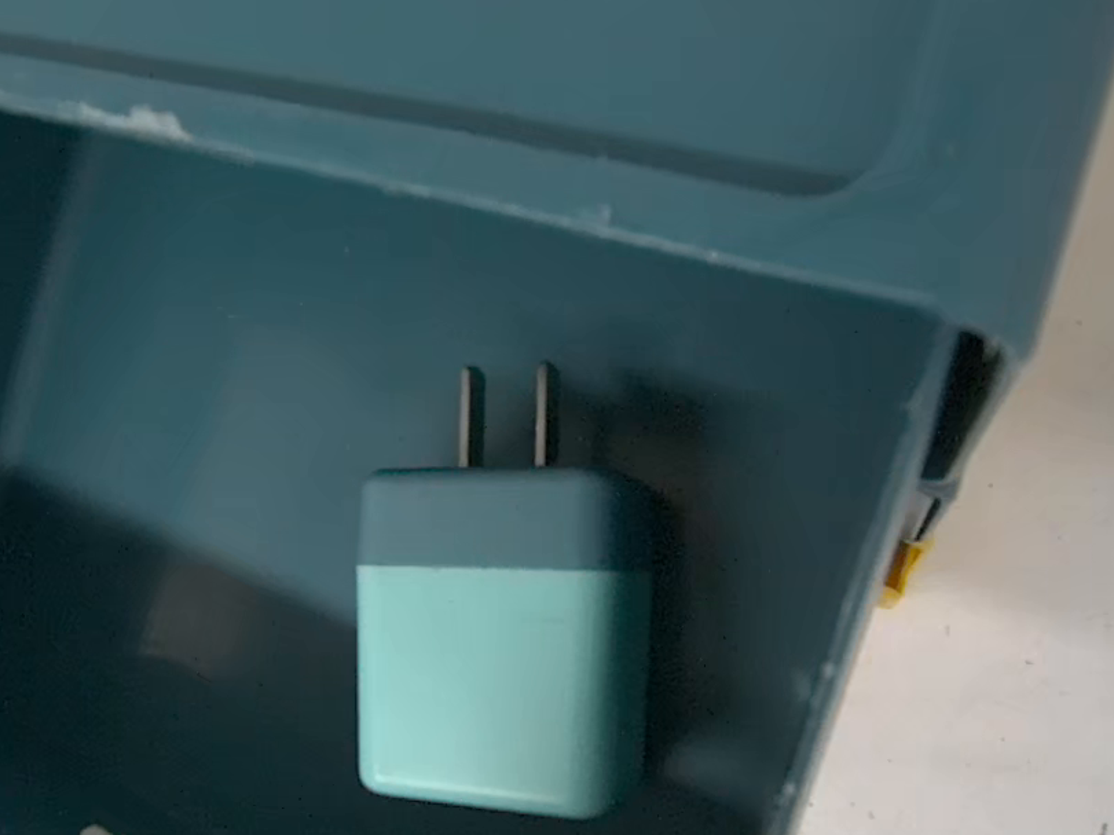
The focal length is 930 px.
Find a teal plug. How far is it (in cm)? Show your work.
Location: (504, 579)
Endpoints: (358, 580), (651, 597)
Apparent span = √((651 - 358)² + (597 - 580)²) = 293 px
Actual span ≈ 4.3 cm
Distance from the camera = focal length × actual span / apparent span = 930 × 4.3 / 293 = 13.6 cm
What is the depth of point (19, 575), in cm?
19.7
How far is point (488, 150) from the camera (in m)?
0.087
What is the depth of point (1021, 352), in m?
0.076
